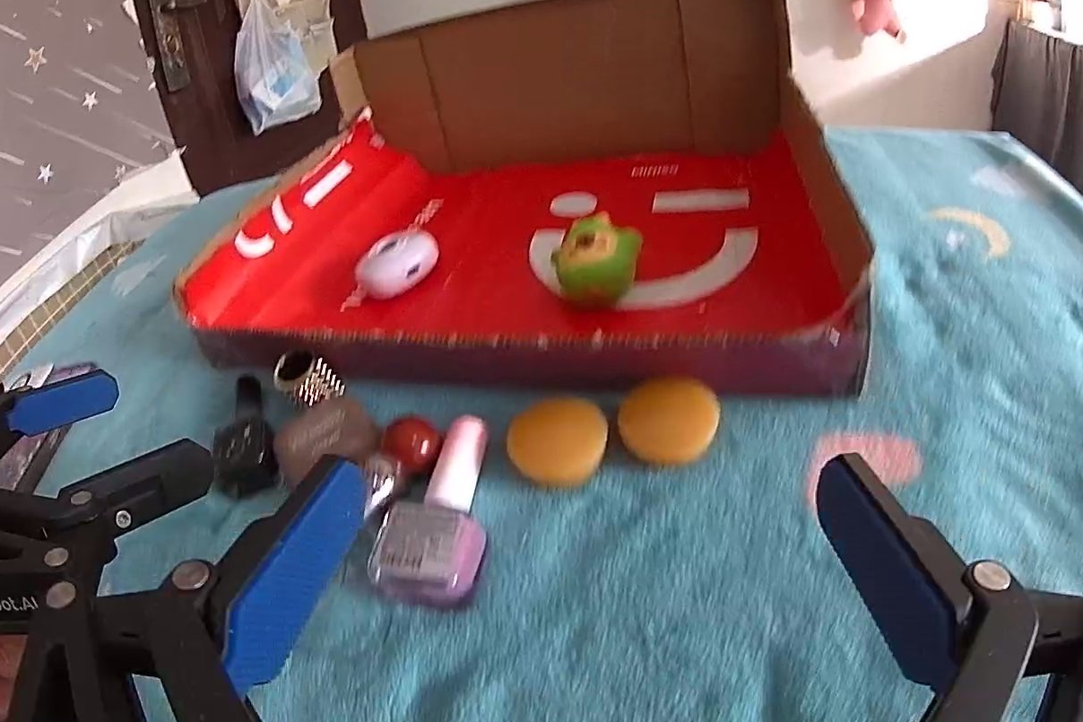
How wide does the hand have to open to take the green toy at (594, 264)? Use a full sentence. The width of the green toy at (594, 264) is 40 millimetres.
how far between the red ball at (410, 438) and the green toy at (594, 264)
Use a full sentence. The segment joining the red ball at (410, 438) and the green toy at (594, 264) has a length of 119 millimetres.
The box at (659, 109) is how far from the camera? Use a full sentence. From the lens, the box at (659, 109) is about 407 millimetres away.
